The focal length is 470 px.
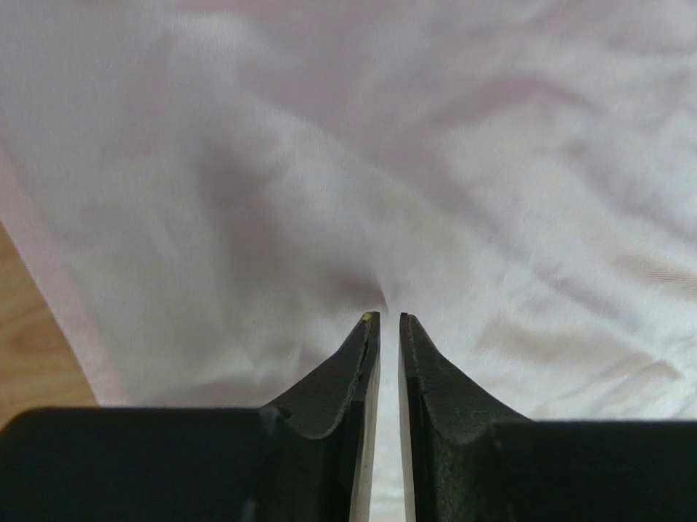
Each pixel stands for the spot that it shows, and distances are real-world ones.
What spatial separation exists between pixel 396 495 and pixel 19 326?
0.486 ft

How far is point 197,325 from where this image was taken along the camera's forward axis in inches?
6.09

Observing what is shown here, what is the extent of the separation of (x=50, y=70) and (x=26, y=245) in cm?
4.7

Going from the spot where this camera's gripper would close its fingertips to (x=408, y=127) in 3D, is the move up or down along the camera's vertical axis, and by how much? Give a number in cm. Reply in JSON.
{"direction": "up", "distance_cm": 6.3}

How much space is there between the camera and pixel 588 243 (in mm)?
178

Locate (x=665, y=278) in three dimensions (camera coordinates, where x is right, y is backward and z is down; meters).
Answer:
(0.138, -0.193, 0.008)

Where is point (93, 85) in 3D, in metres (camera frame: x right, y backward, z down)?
(-0.066, -0.129, -0.046)

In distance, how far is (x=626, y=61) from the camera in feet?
0.522

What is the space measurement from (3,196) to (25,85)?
0.098ft

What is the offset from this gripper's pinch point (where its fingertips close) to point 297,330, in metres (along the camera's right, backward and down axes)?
(-0.030, -0.014, 0.003)

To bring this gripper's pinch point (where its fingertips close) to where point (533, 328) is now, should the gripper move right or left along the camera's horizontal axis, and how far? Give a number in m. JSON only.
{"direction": "right", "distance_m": 0.062}

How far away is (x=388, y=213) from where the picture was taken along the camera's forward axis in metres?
0.157

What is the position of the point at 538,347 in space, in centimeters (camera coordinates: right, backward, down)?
(7.9, -18.8, 3.6)

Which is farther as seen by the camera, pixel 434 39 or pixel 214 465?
pixel 434 39

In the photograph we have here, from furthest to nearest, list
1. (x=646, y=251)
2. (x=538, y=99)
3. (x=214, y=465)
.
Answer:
(x=646, y=251) > (x=538, y=99) > (x=214, y=465)

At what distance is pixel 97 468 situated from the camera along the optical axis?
1.27 inches

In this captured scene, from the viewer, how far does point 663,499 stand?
0.091 ft

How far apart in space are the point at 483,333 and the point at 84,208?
13.9 centimetres

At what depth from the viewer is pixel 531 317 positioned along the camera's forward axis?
0.183 meters

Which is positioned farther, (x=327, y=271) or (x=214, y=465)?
(x=327, y=271)

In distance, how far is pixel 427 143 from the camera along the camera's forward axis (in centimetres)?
15.3

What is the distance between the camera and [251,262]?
152 mm

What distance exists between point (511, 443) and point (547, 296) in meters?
0.165

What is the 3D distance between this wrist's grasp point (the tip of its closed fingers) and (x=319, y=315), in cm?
2.7

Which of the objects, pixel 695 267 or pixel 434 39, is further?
pixel 695 267

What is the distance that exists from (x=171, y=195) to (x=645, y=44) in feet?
0.553

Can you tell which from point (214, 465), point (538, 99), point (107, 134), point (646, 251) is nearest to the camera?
point (214, 465)
